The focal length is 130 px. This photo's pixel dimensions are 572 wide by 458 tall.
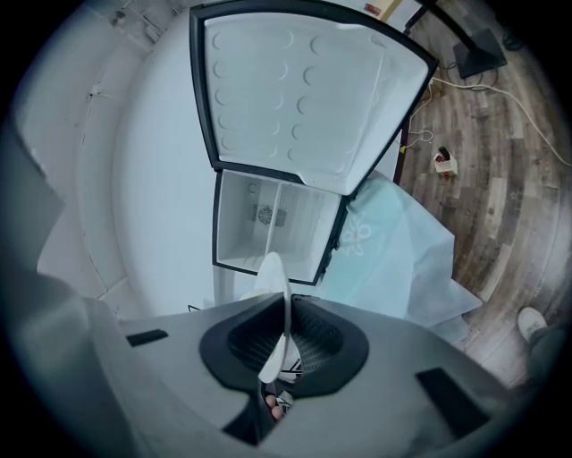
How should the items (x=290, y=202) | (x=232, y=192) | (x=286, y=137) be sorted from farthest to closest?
(x=290, y=202) > (x=232, y=192) > (x=286, y=137)

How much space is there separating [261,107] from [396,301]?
460 mm

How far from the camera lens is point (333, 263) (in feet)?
1.585

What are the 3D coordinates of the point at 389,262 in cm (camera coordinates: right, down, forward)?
(21.1, 7.3, 23.5)

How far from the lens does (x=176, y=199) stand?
92.3 centimetres

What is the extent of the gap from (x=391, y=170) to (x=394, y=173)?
0.171 feet

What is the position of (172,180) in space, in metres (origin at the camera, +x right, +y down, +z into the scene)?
(-0.931, -0.383, 0.877)

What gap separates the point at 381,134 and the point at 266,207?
538 mm

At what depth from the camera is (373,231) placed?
11.99 inches

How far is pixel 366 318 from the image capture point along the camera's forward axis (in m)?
0.059

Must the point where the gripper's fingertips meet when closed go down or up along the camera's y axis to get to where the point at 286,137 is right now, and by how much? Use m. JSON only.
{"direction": "up", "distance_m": 0.258}

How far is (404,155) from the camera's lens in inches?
34.60

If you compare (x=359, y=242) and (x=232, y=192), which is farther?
(x=232, y=192)

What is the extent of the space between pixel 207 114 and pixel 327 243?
20.83 inches

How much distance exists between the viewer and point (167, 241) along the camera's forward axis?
1.047 meters

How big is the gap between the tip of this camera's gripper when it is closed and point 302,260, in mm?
572

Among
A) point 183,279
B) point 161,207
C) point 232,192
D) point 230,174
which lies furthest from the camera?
point 183,279

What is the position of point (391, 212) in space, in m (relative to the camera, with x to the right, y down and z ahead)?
(0.229, -0.032, 0.254)

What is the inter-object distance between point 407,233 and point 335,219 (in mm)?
267

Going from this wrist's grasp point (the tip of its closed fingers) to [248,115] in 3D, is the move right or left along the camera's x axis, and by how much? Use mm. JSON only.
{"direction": "left", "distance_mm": 77}

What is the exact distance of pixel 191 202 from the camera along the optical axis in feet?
3.022

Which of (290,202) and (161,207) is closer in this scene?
(290,202)

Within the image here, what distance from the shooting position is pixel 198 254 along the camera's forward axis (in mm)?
1052

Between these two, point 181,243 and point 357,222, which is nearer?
point 357,222

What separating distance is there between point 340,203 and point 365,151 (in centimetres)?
20.5

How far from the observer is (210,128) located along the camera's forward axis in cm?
25.9

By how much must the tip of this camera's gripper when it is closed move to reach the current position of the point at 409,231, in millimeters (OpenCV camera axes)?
(236, -45, 94)
